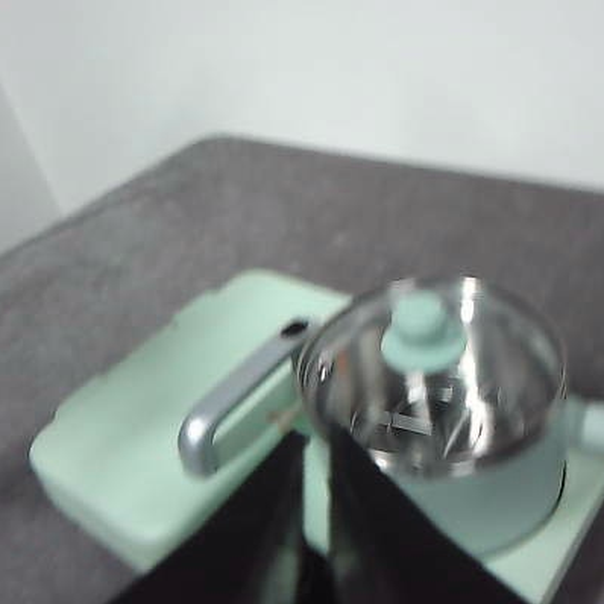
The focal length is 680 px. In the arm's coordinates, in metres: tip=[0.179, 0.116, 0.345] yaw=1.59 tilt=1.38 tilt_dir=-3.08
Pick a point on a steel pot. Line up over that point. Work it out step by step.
Steel pot: at (489, 381)
Spot straight below the gripper: below the image
Offset right in the image ≈ 0.066 m
Offset up in the image ≈ 0.239 m
Image right, in the arm's axes = (cos(yaw), sin(yaw)) = (cos(1.59), sin(1.59)) = (-0.019, 1.000)
Image up, in the arm's axes = (-sin(yaw), cos(yaw)) = (-1.000, -0.019)
Move = offset right × image right + offset up × image up = 0.066 × (-0.019, 1.000) + 0.239 × (-1.000, -0.019) = (-0.240, 0.061) m
Goal = tip + move = (0.179, 0.116) + (-0.240, 0.061) = (-0.061, 0.177) m
Distance to move = √((-0.240)² + 0.061²) = 0.248 m
Already lined up (within 0.02 m)? 0.248 ≥ 0.02, so no
